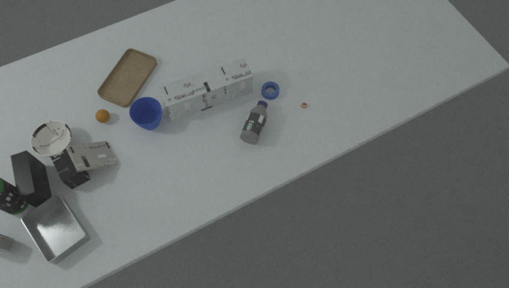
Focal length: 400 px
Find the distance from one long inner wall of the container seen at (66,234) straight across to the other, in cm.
10.3 cm
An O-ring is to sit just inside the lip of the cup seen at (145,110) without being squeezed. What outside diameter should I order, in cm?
8.8 cm
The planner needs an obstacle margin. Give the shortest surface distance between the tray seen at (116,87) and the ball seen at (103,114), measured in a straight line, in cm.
3.6 cm
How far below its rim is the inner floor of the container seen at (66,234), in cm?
3.8 cm
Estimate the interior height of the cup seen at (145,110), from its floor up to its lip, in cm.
6.1 cm
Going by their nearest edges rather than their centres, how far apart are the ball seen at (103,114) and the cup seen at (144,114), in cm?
7.7 cm
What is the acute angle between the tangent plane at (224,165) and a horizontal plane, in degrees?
0°
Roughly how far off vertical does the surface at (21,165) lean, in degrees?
90°
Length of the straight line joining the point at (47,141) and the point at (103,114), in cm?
17.5 cm
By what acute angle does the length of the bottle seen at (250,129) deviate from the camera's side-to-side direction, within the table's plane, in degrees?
71°
